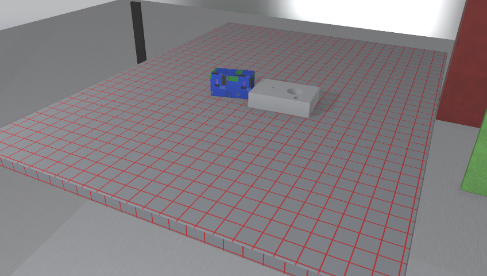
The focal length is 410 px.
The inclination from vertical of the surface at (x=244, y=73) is 90°.
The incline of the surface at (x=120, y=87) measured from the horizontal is 0°.
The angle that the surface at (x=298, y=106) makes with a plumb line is 0°.
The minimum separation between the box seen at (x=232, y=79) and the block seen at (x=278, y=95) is 1.1 cm.
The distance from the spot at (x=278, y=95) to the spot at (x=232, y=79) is 14.5 cm.
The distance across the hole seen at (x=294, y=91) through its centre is 4.2 cm.
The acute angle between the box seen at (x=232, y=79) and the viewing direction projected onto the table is 79°.
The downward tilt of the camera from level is 30°.
